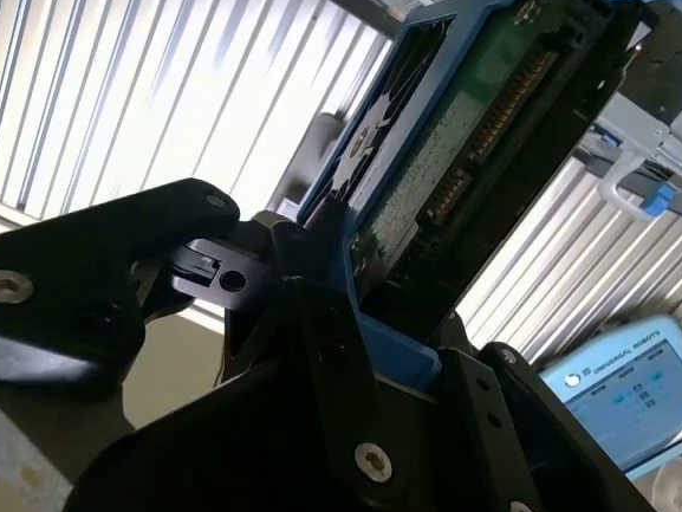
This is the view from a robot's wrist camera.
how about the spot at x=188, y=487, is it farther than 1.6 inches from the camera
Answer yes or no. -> Yes
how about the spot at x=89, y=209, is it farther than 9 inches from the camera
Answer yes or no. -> No
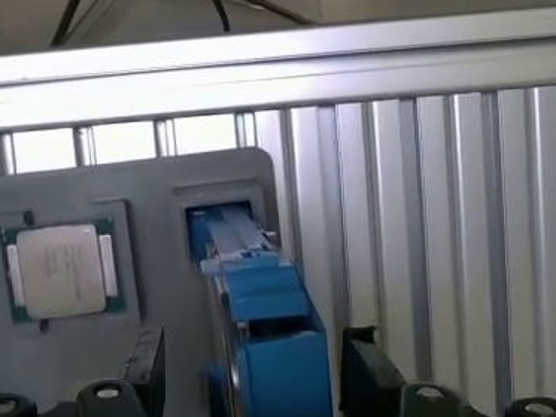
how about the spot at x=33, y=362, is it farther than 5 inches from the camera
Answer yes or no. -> Yes
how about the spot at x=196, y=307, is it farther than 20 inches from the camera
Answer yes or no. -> No
